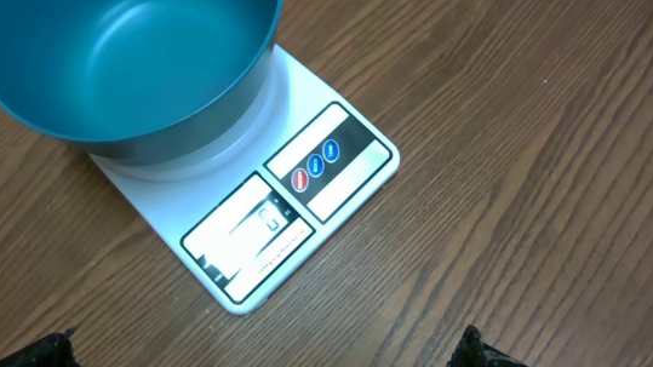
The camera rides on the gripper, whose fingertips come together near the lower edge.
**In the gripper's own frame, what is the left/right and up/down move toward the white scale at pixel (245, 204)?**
Left 1.5 cm / down 3.1 cm.

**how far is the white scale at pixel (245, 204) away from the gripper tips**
Approx. 16.3 cm.

